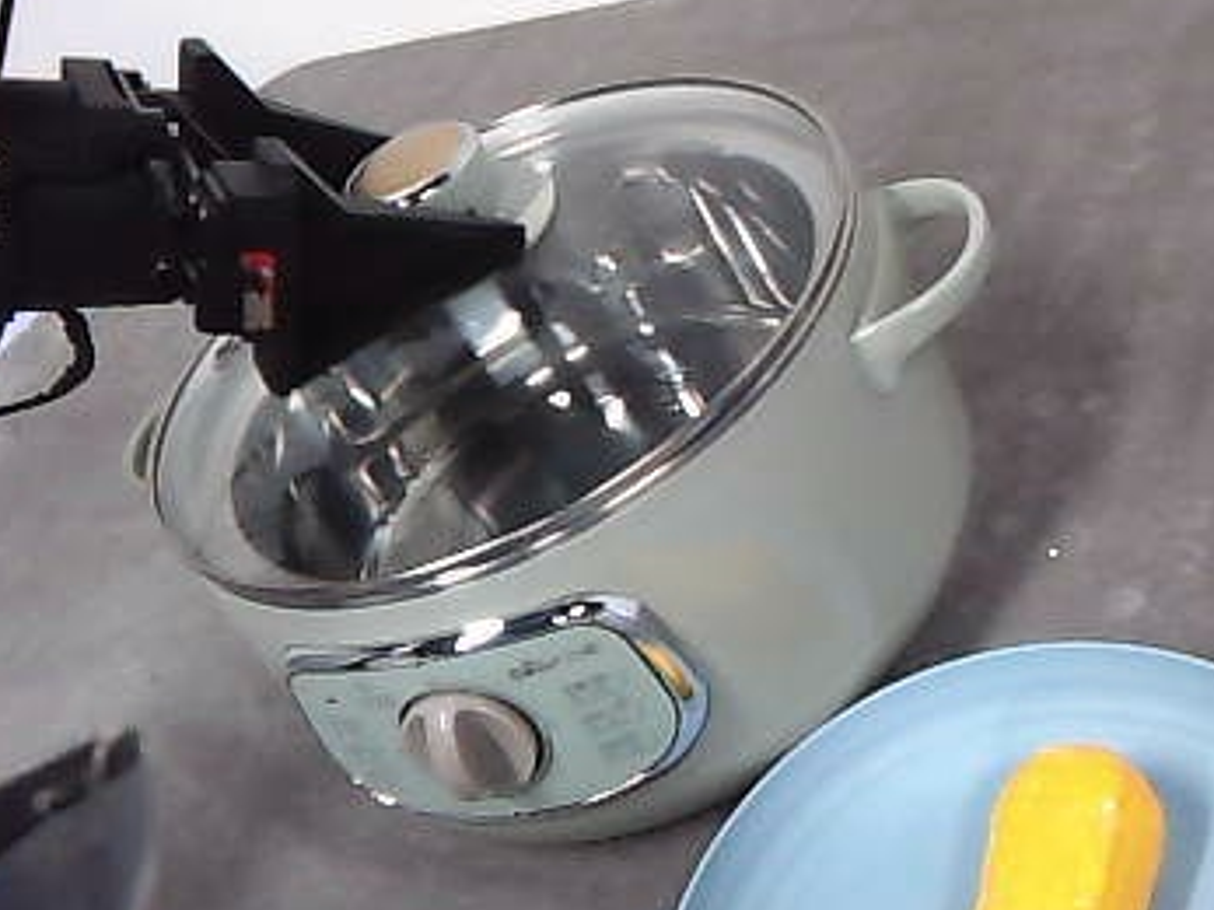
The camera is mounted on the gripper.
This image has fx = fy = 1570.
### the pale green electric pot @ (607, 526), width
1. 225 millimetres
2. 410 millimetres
1

